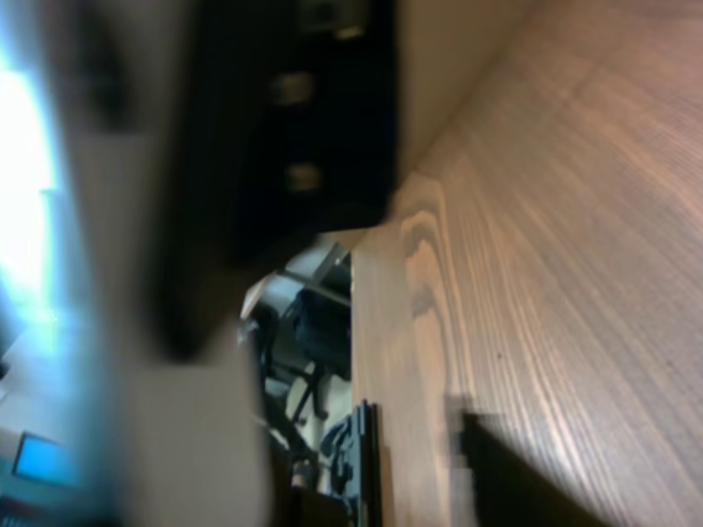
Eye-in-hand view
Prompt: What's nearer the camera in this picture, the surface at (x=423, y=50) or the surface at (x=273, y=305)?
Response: the surface at (x=423, y=50)

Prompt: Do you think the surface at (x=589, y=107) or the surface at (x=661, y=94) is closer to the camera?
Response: the surface at (x=661, y=94)

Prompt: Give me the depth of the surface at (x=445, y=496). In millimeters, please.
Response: approx. 389 mm

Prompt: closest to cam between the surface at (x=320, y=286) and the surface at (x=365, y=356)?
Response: the surface at (x=365, y=356)

